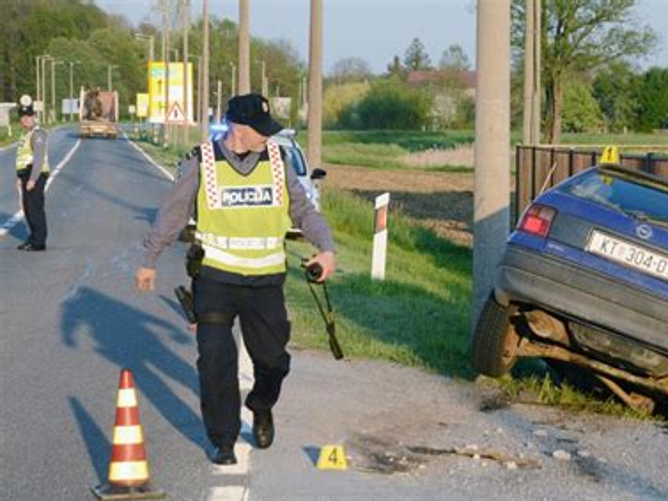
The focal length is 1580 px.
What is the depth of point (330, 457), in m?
7.725
